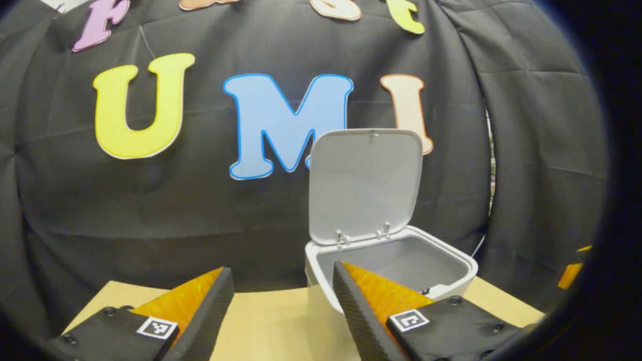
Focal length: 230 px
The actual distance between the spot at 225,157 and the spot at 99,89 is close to 0.49 m.
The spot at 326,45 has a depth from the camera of 0.61 m.
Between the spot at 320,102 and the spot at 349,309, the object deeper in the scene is the spot at 320,102.
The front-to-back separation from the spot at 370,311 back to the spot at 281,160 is 0.51 m.
